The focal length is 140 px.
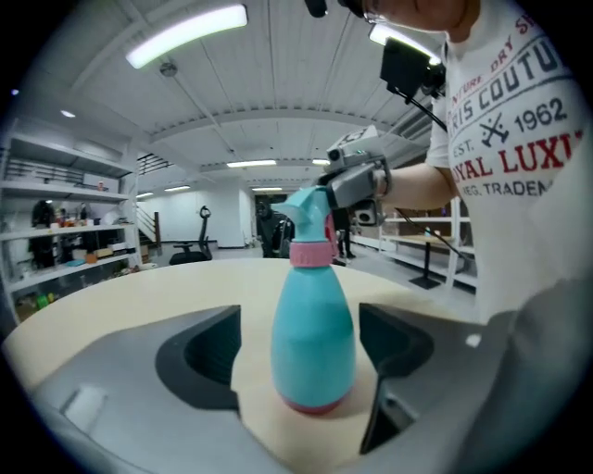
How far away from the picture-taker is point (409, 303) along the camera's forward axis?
247 millimetres

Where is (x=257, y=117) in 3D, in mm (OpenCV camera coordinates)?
(-697, -1962, 1819)

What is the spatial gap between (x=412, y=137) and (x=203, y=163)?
17.350 ft

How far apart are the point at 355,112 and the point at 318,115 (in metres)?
0.673

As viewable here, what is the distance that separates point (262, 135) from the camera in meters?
2.587

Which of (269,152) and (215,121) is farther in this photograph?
(269,152)

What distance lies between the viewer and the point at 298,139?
111.23 inches

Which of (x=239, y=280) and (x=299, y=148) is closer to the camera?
(x=239, y=280)

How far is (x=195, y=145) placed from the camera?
2487 mm

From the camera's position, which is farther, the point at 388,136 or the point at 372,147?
the point at 388,136

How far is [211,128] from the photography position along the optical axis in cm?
203.6

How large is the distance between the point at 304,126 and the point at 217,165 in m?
2.921

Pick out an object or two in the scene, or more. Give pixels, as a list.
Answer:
- pink collar (310, 252)

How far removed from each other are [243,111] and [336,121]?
1.596 m

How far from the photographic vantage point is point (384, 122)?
1.985 meters

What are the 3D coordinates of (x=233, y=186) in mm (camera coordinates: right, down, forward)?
(-2340, -1763, 4478)

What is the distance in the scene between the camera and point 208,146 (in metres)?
2.661

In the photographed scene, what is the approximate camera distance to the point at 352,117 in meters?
1.955
